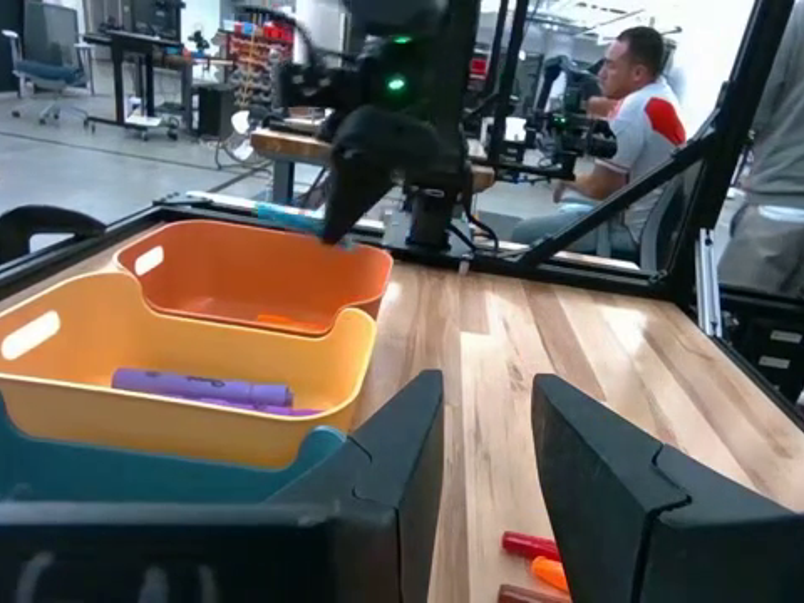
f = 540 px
Exchanging the shiny orange plastic marker at (548, 568) with the purple marker at (247, 394), does the purple marker at (247, 394) travel toward the image's right or left side?
Right
After mirroring the image left-to-right, would the shiny orange plastic marker at (548, 568) sit to the right or left of the purple marker at (247, 394)?
Left
